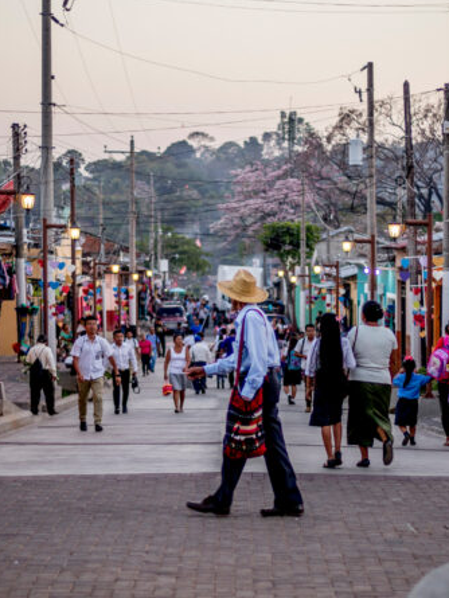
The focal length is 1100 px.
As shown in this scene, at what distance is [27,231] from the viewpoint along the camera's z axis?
140ft

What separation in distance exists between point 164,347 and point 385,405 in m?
46.3

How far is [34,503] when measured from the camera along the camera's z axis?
946 cm

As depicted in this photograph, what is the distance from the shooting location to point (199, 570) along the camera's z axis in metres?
7.07

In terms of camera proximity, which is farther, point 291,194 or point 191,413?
point 291,194

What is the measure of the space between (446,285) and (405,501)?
16.8 metres

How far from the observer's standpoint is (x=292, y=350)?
25.4 meters

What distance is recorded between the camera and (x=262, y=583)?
6.73 metres

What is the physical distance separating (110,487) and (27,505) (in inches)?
46.4

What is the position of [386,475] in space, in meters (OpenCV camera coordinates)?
(1.68, 1.83, 11.37)

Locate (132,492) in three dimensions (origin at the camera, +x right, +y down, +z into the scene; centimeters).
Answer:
(-84, 177, 1003)

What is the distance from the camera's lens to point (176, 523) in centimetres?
855

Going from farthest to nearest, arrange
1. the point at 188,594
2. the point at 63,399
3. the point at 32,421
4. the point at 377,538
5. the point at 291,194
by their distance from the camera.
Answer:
the point at 291,194
the point at 63,399
the point at 32,421
the point at 377,538
the point at 188,594

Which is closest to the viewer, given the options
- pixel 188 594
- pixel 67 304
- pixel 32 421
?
pixel 188 594

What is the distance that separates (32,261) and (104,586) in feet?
109

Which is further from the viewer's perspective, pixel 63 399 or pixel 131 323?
pixel 131 323

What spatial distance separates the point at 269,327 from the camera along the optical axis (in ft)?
28.7

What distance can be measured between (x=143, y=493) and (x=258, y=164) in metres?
66.0

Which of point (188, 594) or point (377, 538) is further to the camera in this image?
point (377, 538)

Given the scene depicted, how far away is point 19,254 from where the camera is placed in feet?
111

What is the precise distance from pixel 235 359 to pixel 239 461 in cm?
80

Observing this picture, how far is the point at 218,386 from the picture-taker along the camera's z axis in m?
34.4

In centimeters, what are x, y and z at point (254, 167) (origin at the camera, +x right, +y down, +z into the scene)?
(210, -912, 7580)
